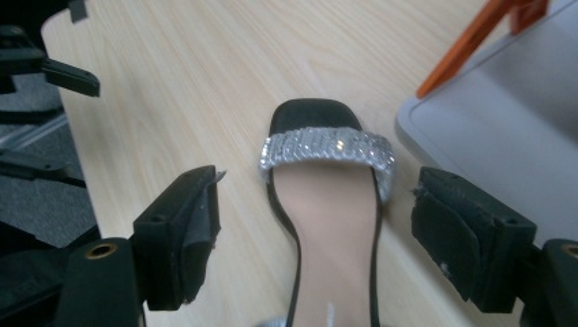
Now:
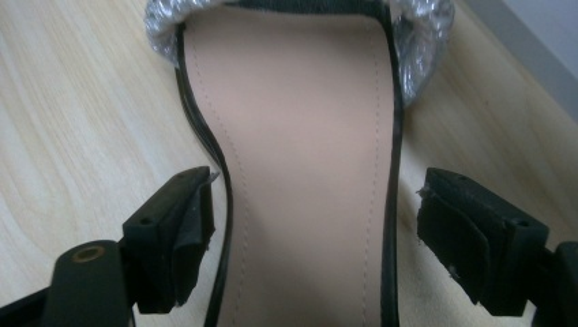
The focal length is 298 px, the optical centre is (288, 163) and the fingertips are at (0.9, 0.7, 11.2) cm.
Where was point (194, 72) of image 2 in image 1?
[278, 186]
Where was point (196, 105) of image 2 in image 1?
[276, 202]
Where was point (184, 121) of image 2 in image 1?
[269, 210]
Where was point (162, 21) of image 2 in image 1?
[268, 165]
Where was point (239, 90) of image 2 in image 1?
[298, 194]
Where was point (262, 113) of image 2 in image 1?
[310, 206]
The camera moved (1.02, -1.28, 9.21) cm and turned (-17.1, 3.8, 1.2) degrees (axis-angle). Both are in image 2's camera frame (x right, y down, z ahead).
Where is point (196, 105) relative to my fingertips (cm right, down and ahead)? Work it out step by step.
Same point in image 1: (276, 202)
Lens distortion: small
With the camera's turn undone = (276, 202) rotated by (17.1, -3.8, -1.2) degrees = (256, 113)
Parallax in x = 256 − 196 = 60 px
Pixels from centre = 256 − 288 = -32 px
Depth = (focal length × move right − pixels from centre × move ahead) / parallax = (298 × 1.02 − (-32) × 9.21) / 60 = (303.96 − (-294.72)) / 60 = 598.68 / 60 = 10.0 cm
Right of the camera = (x − centre x) × depth / focal length = (196 − 288) × 10.0 / 298 = -3.1 cm
Down from the camera = (y − centre y) × depth / focal length = (105 − 163) × 10.0 / 298 = -1.9 cm
Offset = (right, down, depth) − fingertips = (-3.1, -1.9, 10.0) − (0.9, 0.7, 11.2) = (-4.0, -2.6, -1.2) cm
If I closed now, would that point be between the fingertips? no
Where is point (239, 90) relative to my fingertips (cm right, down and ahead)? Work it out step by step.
Same point in image 1: (298, 194)
Lens distortion: small
With the camera's turn undone = (298, 194) rotated by (17.1, -3.8, -1.2) degrees = (278, 104)
Parallax in x = 278 − 239 = 39 px
Pixels from centre = 278 − 288 = -10 px
Depth = (focal length × move right − pixels from centre × move ahead) / parallax = (298 × 1.02 − (-10) × 9.21) / 39 = (303.96 − (-92.1)) / 39 = 396.06 / 39 = 10.2 cm
Right of the camera = (x − centre x) × depth / focal length = (239 − 288) × 10.2 / 298 = -1.7 cm
Down from the camera = (y − centre y) × depth / focal length = (90 − 163) × 10.2 / 298 = -2.5 cm
Offset = (right, down, depth) − fingertips = (-1.7, -2.5, 10.2) − (0.9, 0.7, 11.2) = (-2.6, -3.2, -1.0) cm
If I closed now, would that point be between the fingertips? no
